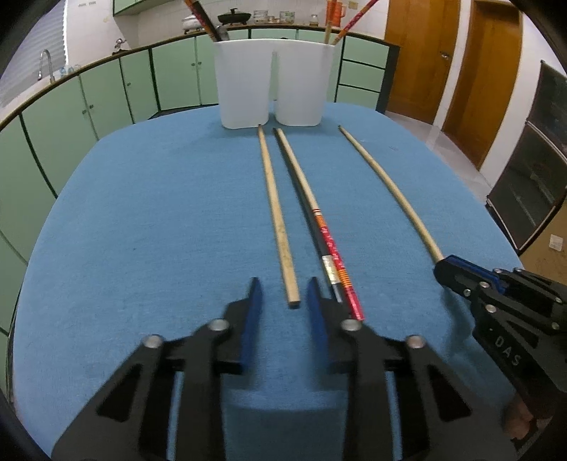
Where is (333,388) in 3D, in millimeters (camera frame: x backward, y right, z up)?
(-89, 25, -81)

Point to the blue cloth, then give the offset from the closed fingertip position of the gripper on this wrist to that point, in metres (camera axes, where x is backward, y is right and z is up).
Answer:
[141,212], offset (-0.032, -0.126, 0.052)

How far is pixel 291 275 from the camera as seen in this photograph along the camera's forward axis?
12.9cm

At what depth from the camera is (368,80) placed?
1.400 metres

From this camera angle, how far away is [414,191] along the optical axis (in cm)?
19.9

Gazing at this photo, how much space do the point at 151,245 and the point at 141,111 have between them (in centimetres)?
202.7

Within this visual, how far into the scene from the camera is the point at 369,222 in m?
0.166

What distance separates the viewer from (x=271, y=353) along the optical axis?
0.335 feet

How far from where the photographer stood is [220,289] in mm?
125

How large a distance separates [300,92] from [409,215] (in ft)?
0.652

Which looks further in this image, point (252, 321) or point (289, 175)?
point (289, 175)

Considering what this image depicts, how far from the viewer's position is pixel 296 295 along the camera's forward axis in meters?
0.120

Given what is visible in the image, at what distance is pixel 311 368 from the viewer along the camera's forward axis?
0.097 m

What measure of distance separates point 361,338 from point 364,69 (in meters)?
1.971

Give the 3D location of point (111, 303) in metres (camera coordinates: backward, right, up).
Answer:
(-0.108, -0.119, -0.049)

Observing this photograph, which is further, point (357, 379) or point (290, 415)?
point (290, 415)

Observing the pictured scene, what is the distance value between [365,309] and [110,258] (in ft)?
0.618
